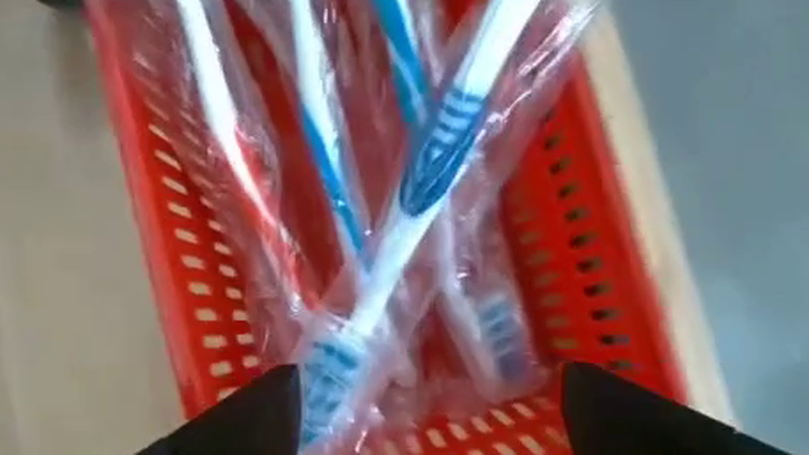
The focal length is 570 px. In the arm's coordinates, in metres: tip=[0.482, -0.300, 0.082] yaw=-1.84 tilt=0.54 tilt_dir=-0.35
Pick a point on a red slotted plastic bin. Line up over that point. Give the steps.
Red slotted plastic bin: pixel (615, 303)
Where the gripper would land: (412, 382)
Gap right in the image ~ 0.049 m
Gap up in the image ~ 0.021 m
Image right, in the arm's axes = (cos(yaw), sin(yaw)) = (cos(-1.84), sin(-1.84)) = (-0.266, -0.964)
Image up, in the arm's axes = (-sin(yaw), cos(yaw)) = (0.964, -0.266)
Move = gap right * image right + gap up * image up = 0.049 * (-0.266, -0.964) + 0.021 * (0.964, -0.266) = (0.007, -0.053) m
Goal = tip + move = (0.482, -0.300) + (0.007, -0.053) = (0.489, -0.353) m
Distance to move = sqrt(0.007**2 + (-0.053)**2) = 0.053 m
Lined up before the move (within 0.02 m)? 0.053 >= 0.02, so no
